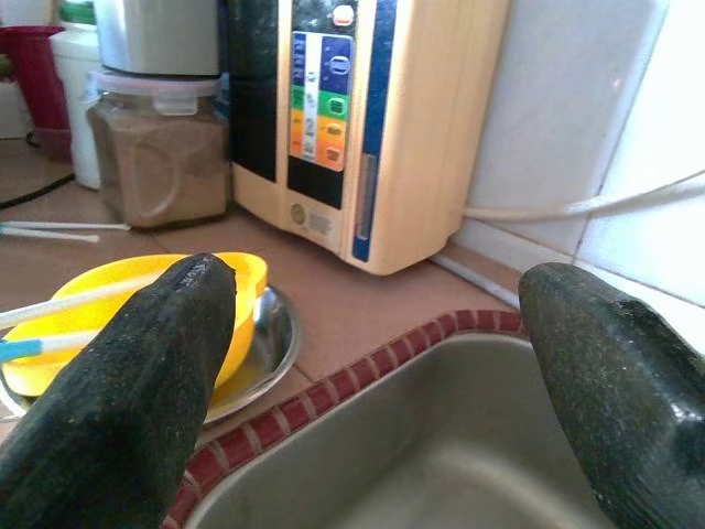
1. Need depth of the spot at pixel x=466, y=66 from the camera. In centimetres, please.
Roughly 34.2 cm from the viewpoint.
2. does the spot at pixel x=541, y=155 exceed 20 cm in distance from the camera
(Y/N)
Y
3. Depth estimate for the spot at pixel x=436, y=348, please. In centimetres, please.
Estimated at 35.2 cm.
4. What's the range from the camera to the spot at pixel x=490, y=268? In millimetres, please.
It's about 450 mm away.
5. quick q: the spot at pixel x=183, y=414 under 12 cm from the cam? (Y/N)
Y
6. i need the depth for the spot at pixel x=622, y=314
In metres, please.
Roughly 0.070 m from the viewpoint.
